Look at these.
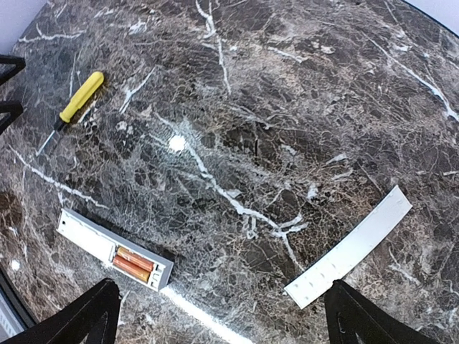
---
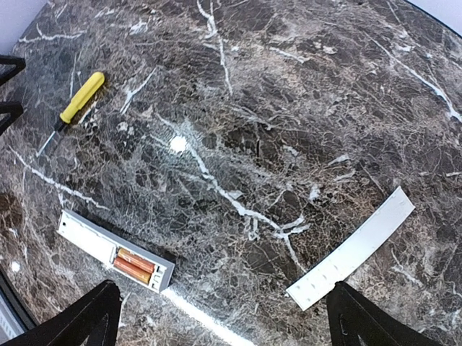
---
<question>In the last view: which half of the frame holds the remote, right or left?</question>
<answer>Left</answer>
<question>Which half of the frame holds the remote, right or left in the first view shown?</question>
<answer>Left</answer>
